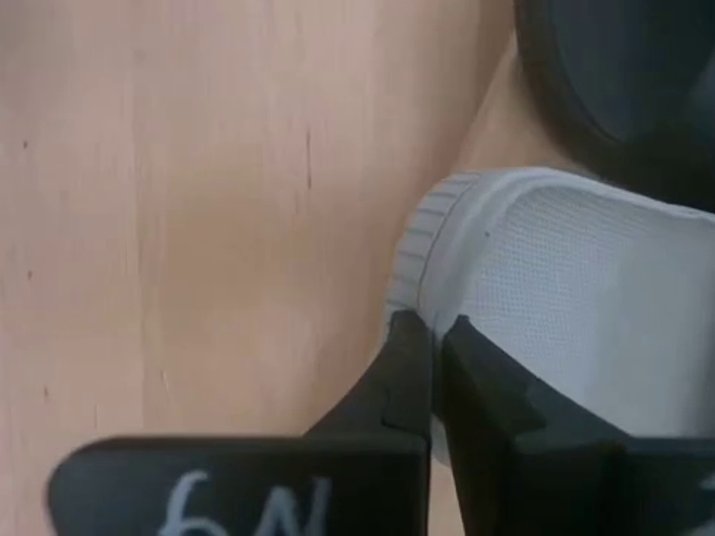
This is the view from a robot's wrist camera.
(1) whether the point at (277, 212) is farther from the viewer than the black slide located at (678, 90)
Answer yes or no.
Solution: yes
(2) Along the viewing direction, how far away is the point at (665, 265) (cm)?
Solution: Depth: 16.1 centimetres.
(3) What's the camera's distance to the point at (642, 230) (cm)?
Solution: 15.2 centimetres.
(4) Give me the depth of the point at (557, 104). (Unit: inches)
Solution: I'd estimate 6.6 inches.
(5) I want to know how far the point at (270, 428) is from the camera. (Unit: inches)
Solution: It's roughly 8.5 inches from the lens.
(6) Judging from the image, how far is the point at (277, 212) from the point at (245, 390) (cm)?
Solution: They're about 7.8 centimetres apart.
